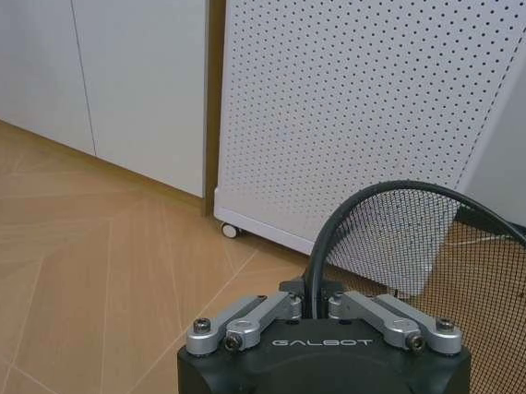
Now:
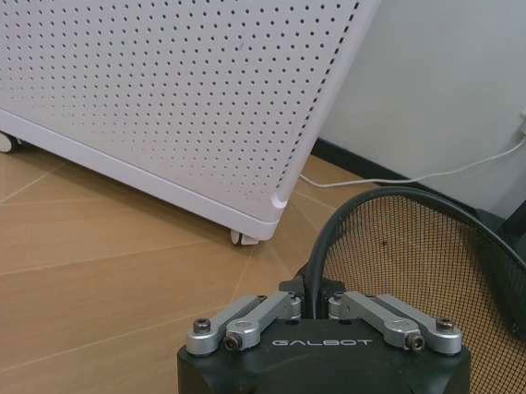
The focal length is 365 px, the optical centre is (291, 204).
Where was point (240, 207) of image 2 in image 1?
[396, 271]
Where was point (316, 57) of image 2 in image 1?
[451, 168]
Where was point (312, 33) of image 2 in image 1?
[447, 154]
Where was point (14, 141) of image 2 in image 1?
[237, 230]
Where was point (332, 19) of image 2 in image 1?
[461, 144]
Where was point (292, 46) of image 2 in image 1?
[433, 162]
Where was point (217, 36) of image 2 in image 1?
[379, 161]
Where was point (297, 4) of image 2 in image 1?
[435, 138]
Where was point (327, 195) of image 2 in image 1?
[461, 253]
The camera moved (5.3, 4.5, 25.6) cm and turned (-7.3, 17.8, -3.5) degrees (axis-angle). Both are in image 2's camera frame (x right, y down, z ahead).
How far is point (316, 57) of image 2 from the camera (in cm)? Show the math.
Match in image 1: (451, 168)
Lens distortion: small
With the camera's turn undone = (451, 168) rotated by (7.3, -17.8, 3.5) degrees = (333, 131)
Disparity in y = 131 - 57 = 74 px
Pixels from centre = 131 - 204 = -73 px
Depth = (focal length * move down - pixels from centre * move ahead) / disparity = (365 * 4.5 - (-73) * 25.6) / 74 = (1642.5 - (-1868.8)) / 74 = 3511.3 / 74 = 47.5 cm
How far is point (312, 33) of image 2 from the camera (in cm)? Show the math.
Match in image 1: (447, 154)
Lens distortion: small
With the camera's turn undone = (447, 154) rotated by (7.3, -17.8, 3.5) degrees = (331, 117)
Disparity in y = 117 - 33 = 84 px
Pixels from centre = 117 - 204 = -87 px
Depth = (focal length * move down - pixels from centre * move ahead) / disparity = (365 * 4.5 - (-87) * 25.6) / 84 = (1642.5 - (-2227.2)) / 84 = 3869.7 / 84 = 46.1 cm
